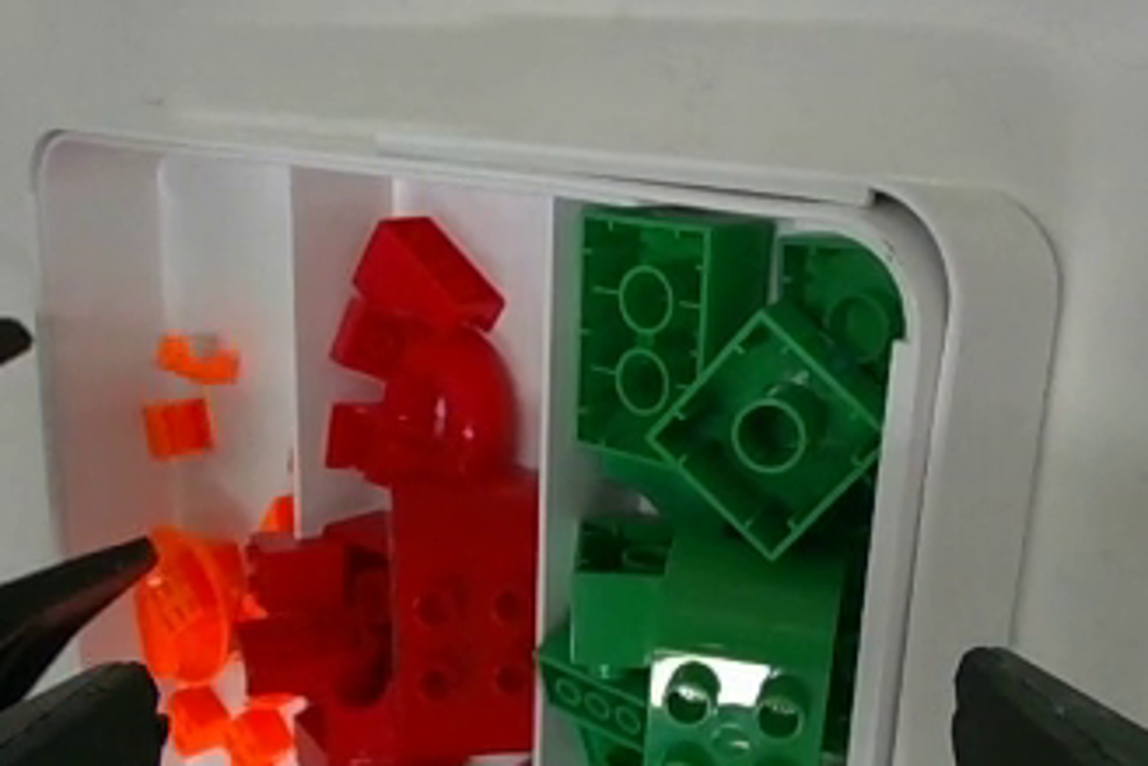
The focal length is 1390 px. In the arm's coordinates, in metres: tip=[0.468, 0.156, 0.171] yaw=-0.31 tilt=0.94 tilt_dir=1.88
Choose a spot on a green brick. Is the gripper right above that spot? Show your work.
Green brick: pixel (778, 428)
Where the gripper would land: (999, 526)
Gap right in the picture ≈ -0.034 m
Gap up in the picture ≈ 0.017 m
Picture right, in the arm's axes = (cos(yaw), sin(yaw)) = (cos(-0.31), sin(-0.31)) = (0.952, -0.305)
Picture up, in the arm's axes = (-sin(yaw), cos(yaw)) = (0.305, 0.952)
Move = gap right × picture right + gap up × picture up = -0.034 × (0.952, -0.305) + 0.017 × (0.305, 0.952) = (-0.027, 0.027) m
Goal = tip + move = (0.468, 0.156) + (-0.027, 0.027) = (0.441, 0.183) m
Length of the move = √((-0.027)² + 0.027²) = 0.038 m
Lined up (within 0.02 m)? 0.038 ≥ 0.02, so no
